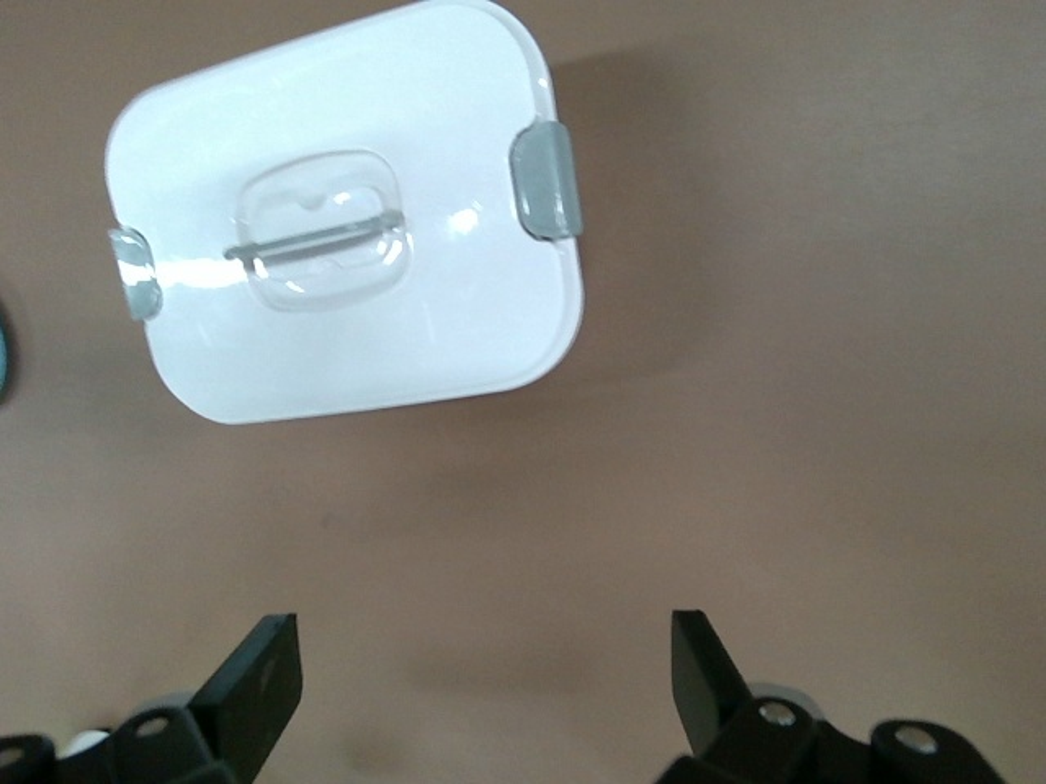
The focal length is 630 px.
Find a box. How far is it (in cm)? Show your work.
Pixel: (344, 214)
Opposite edges: (317, 33), (373, 408)
Apparent size = √((373 - 317)² + (408 - 33)²) = 379 px
Physical size ≈ 24.1 cm
Distance from the camera = focal length · physical size / apparent size = 630 · 24.1 / 379 = 40.1 cm
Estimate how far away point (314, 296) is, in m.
0.430
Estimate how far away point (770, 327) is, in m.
0.498
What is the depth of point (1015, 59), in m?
0.425
